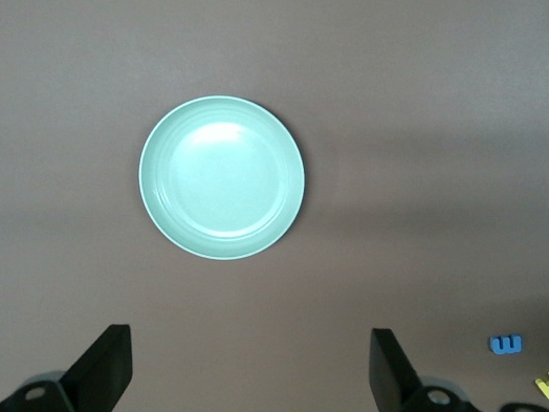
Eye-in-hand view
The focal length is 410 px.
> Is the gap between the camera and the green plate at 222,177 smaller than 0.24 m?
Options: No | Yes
No
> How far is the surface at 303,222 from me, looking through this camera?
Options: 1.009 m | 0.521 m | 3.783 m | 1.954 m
0.521 m
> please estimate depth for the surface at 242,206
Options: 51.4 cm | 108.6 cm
51.4 cm
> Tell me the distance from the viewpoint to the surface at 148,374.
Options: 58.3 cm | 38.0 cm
58.3 cm
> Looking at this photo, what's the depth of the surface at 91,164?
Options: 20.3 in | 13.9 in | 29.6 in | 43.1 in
20.3 in
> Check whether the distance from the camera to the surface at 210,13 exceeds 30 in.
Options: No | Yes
No
